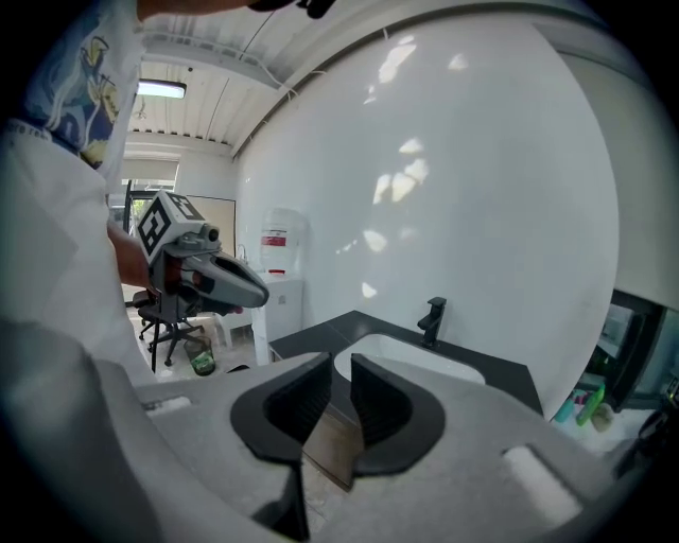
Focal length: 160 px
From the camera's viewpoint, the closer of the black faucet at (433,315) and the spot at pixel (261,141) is the black faucet at (433,315).
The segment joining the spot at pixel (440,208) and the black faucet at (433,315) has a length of 40.1 cm.
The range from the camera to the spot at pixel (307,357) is 9.5 cm.
